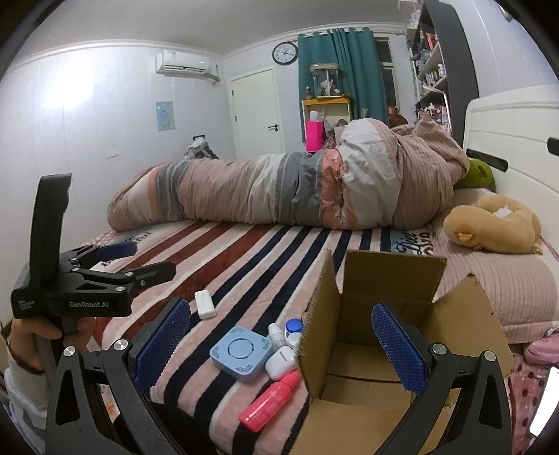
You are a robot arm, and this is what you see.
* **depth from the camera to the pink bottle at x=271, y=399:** 21.5 centimeters
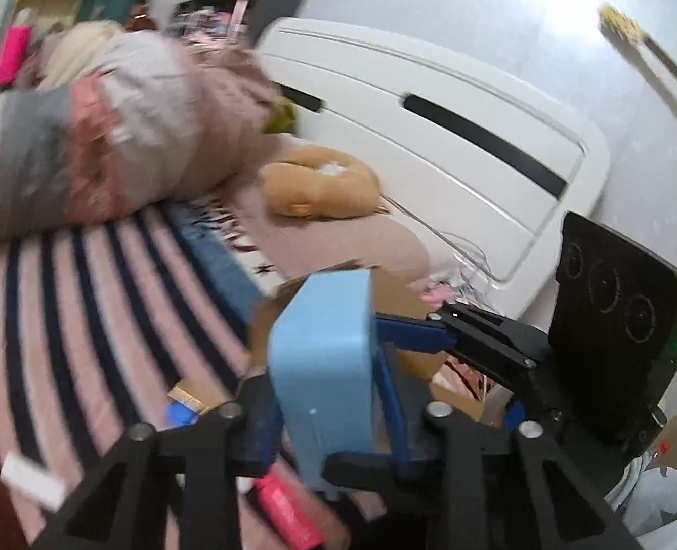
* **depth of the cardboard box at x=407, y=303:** 37.7 centimeters
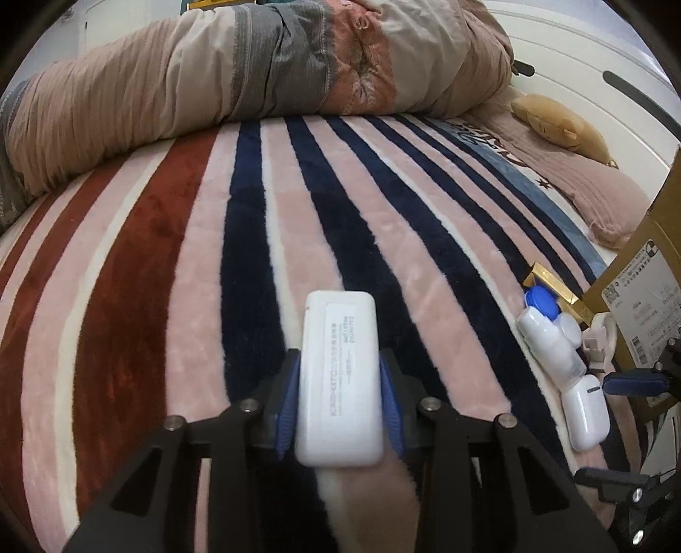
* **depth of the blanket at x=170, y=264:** 14.7 centimeters
